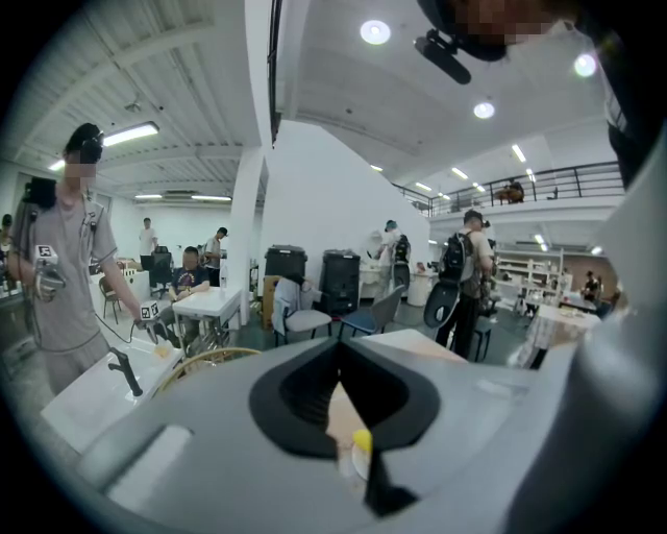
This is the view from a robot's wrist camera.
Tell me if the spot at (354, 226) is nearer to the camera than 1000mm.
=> no
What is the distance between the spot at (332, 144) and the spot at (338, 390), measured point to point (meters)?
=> 3.688m
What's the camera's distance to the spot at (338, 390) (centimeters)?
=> 39.2cm
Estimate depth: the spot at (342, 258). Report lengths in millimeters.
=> 2263mm
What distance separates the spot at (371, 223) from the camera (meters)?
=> 3.214m
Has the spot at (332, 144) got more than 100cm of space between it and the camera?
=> yes
